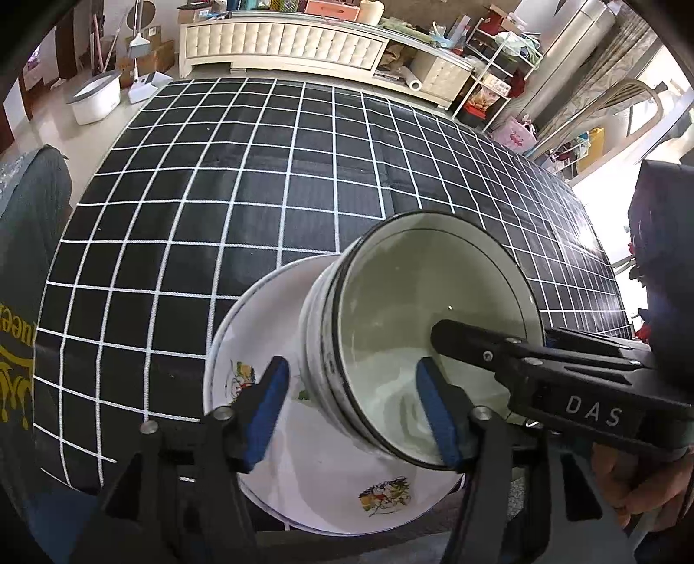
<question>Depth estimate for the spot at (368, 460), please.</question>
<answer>143 mm</answer>
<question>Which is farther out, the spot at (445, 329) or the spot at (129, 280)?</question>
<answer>The spot at (129, 280)</answer>
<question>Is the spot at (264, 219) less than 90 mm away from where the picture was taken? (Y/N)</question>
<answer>N</answer>
